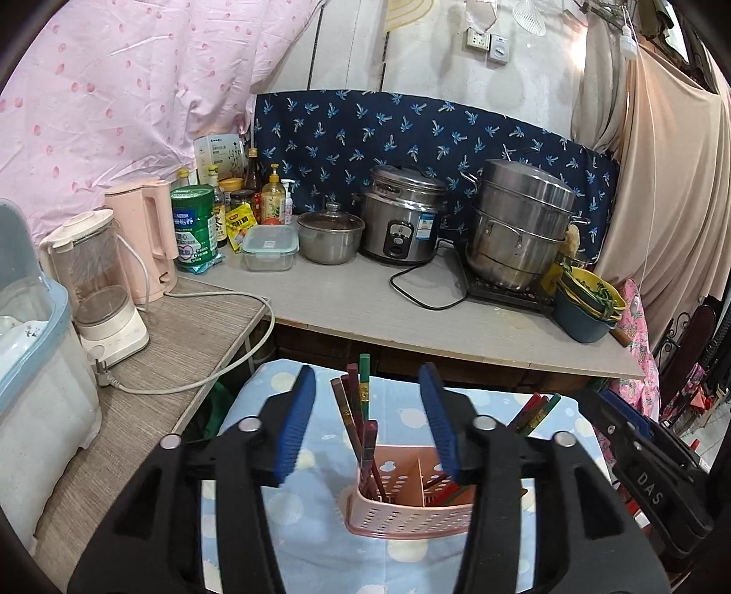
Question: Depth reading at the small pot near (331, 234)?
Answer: 710 mm

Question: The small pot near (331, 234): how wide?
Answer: 171 mm

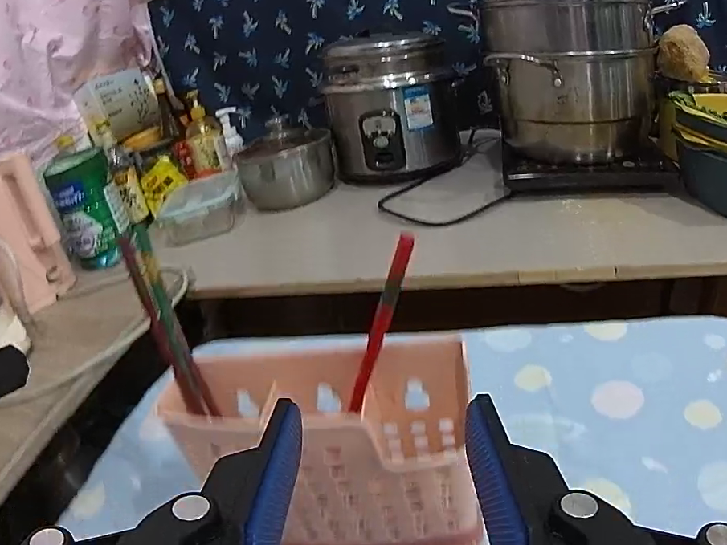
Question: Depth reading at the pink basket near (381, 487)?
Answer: 272 mm

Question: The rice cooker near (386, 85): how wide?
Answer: 220 mm

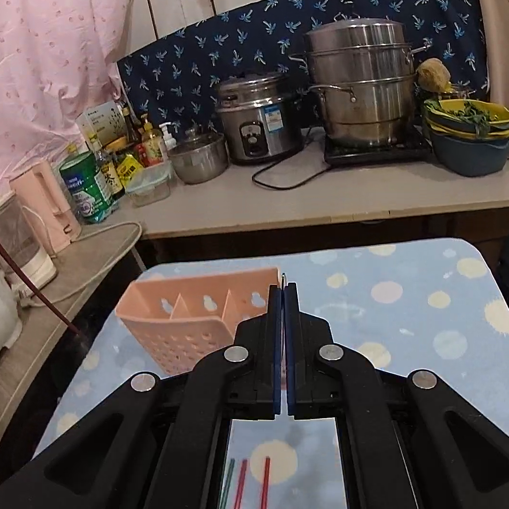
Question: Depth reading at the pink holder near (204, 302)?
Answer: 334 mm

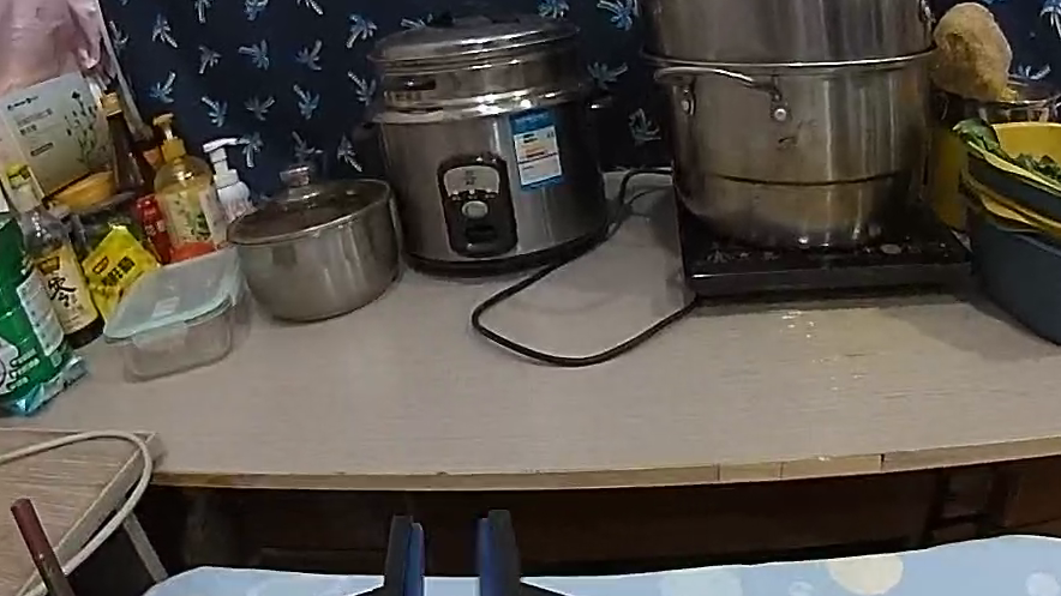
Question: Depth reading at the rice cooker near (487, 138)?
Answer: 708 mm

